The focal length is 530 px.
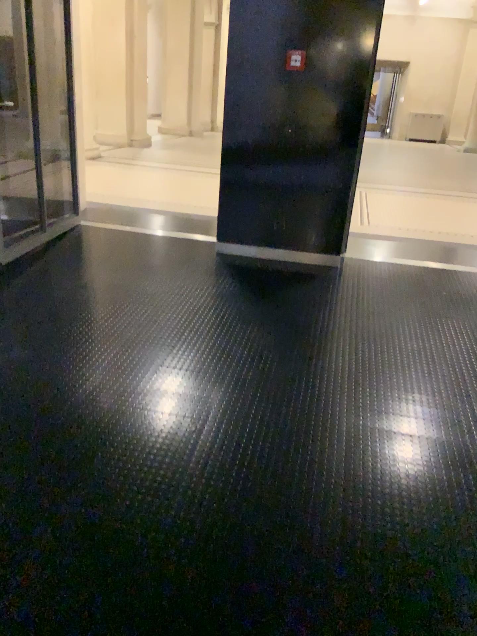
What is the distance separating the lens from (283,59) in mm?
3734

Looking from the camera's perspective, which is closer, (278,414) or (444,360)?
(278,414)

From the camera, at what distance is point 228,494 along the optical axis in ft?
6.41

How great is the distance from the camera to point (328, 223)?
4.25m

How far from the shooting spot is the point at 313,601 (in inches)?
62.6

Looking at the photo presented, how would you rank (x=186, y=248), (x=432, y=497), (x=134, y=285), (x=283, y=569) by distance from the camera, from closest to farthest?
(x=283, y=569), (x=432, y=497), (x=134, y=285), (x=186, y=248)

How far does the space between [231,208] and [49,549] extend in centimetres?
308

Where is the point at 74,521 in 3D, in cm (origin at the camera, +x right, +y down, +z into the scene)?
(-56, 72, 180)

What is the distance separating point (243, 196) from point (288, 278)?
78 cm

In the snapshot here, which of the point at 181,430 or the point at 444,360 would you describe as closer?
the point at 181,430

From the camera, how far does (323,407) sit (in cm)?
250

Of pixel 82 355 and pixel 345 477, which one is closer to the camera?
pixel 345 477

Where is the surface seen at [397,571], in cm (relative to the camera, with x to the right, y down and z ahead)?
(51, 84, 170)

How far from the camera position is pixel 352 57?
3.72 metres

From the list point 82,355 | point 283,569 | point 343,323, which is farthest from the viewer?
point 343,323

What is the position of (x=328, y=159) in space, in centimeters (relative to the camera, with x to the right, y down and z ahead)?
(69, -115, 401)

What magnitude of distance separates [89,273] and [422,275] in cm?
257

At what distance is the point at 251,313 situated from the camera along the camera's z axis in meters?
3.38

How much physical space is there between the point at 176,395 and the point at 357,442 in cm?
86

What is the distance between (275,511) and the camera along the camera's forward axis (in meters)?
1.89

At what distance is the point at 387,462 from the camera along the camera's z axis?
2176 mm

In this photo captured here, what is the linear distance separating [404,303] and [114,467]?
237 centimetres

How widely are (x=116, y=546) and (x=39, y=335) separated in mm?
1559
